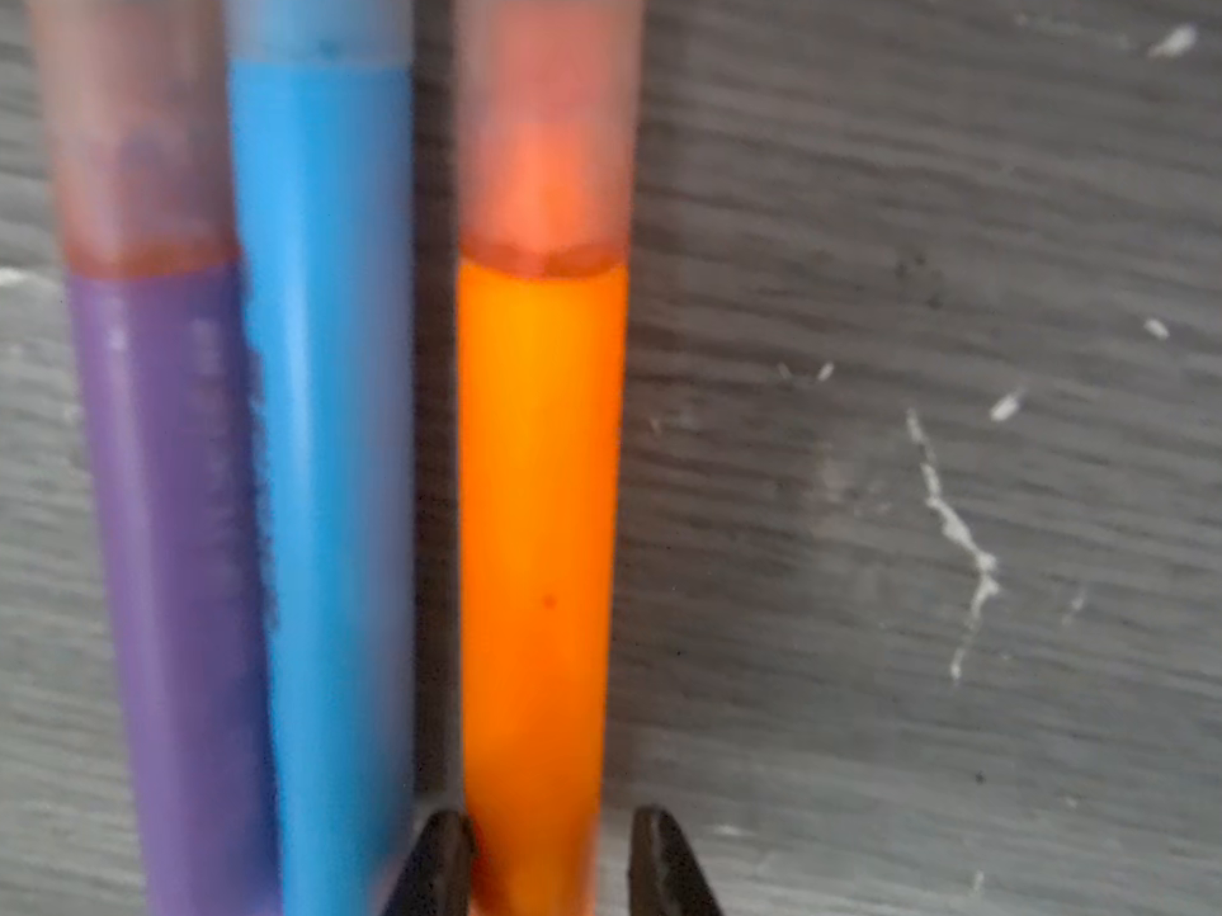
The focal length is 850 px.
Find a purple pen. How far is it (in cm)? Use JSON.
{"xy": [149, 454], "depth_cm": 7.5}
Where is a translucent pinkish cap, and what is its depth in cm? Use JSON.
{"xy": [123, 184], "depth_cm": 6.8}
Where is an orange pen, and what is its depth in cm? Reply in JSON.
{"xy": [538, 511], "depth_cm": 7.3}
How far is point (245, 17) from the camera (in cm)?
6.4
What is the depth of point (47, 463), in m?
0.09
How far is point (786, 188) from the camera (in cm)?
7.8
